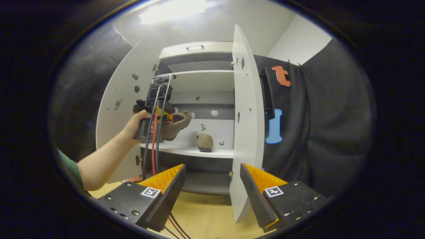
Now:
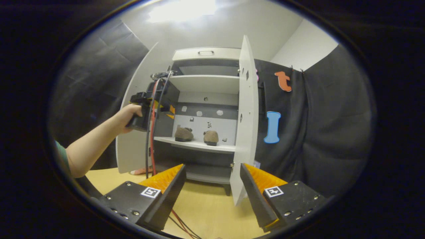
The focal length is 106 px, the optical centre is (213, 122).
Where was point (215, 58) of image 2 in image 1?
[206, 52]
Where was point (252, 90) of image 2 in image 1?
[251, 78]
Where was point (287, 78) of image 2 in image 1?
[285, 72]
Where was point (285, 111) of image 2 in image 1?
[286, 108]
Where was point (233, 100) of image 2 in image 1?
[229, 98]
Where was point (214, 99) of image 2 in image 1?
[208, 98]
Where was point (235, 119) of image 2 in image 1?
[232, 118]
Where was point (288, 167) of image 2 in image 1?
[292, 168]
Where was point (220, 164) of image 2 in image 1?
[217, 171]
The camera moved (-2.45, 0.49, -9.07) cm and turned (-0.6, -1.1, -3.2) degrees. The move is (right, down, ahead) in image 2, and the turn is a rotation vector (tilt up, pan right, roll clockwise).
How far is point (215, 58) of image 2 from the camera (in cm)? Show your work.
In image 1: (206, 52)
Lens distortion: too large to triangulate
Depth by eye: about 60.0 cm
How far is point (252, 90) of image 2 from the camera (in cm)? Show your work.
In image 1: (251, 78)
Lens distortion: too large to triangulate
Depth by eye: about 28.3 cm
